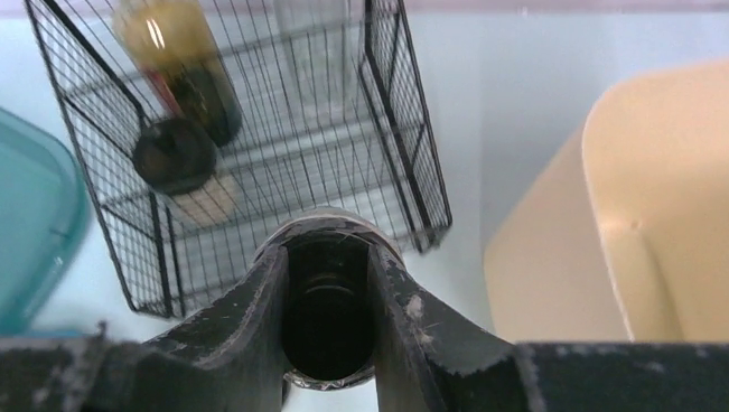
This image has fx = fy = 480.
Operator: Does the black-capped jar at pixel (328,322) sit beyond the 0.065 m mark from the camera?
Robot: yes
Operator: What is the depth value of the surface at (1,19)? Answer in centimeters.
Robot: Its depth is about 57.3 cm.
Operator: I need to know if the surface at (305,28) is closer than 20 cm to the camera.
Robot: no
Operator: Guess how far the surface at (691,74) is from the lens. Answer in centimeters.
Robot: The depth is 26.0 cm.
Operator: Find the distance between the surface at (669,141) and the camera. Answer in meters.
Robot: The depth is 0.343 m.
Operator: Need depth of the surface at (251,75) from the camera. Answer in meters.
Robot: Its depth is about 0.550 m.
